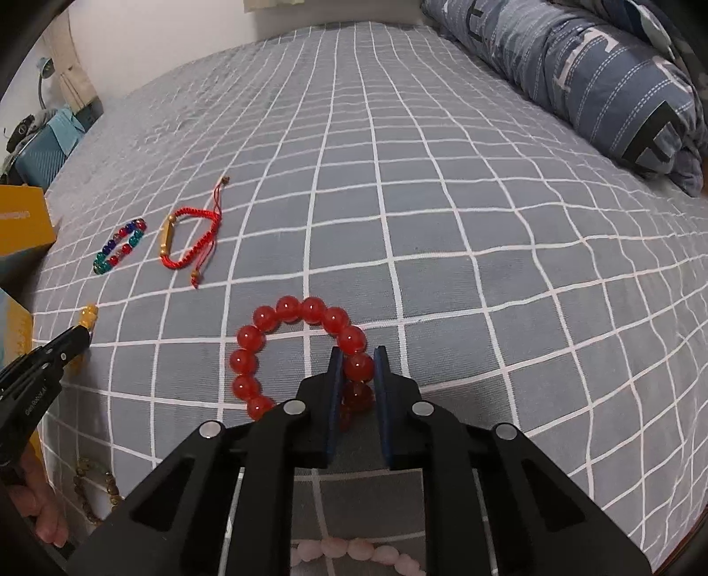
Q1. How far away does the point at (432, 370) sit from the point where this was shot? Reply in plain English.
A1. Around 0.126 m.

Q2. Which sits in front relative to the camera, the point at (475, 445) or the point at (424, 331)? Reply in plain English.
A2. I'd say the point at (475, 445).

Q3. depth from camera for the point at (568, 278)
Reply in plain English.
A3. That's 0.142 m.

